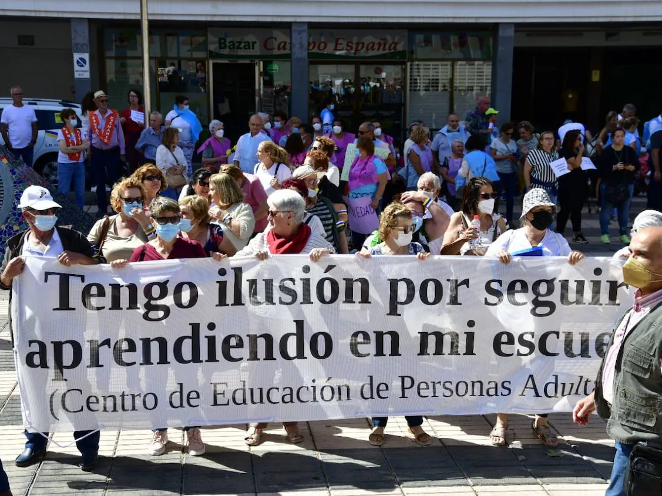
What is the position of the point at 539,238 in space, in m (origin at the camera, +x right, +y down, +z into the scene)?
(1.40, -0.06, 5.58)

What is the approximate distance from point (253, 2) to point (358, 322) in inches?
592

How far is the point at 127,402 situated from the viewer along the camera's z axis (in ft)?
16.9

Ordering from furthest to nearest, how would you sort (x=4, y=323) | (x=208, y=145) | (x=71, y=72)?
1. (x=71, y=72)
2. (x=208, y=145)
3. (x=4, y=323)

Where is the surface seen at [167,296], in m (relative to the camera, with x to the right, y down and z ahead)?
(-1.01, 0.30, 5.14)

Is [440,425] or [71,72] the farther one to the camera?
[71,72]

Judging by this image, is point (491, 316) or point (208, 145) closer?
point (491, 316)

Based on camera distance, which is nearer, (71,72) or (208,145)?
(208,145)

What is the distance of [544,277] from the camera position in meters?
5.39

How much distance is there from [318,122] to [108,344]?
39.1ft

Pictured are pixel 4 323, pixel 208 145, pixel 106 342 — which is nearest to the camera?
pixel 106 342

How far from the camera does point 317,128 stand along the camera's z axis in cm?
1576

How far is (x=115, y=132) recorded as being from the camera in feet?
44.2

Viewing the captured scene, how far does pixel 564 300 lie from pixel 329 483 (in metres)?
1.91

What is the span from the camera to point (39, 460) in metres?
5.21

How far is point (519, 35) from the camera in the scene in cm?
2383

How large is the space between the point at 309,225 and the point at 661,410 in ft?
10.3

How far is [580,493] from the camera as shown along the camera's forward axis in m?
4.83

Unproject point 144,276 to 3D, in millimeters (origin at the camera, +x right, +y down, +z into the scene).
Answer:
(-1146, 173, 5118)

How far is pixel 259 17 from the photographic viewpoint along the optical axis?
62.8 feet

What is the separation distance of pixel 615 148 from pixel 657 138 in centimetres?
157

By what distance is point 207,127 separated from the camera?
860 inches

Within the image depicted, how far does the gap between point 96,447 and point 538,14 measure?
17205mm
